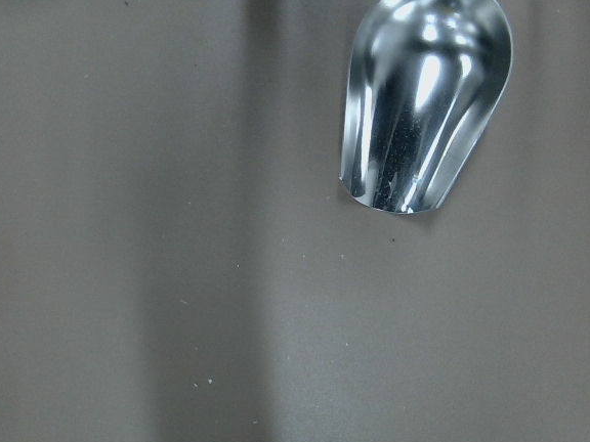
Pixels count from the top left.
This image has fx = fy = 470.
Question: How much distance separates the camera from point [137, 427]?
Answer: 34.8 cm

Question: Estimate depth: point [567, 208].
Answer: 33.1 cm

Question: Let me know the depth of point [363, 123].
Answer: 31.0 cm

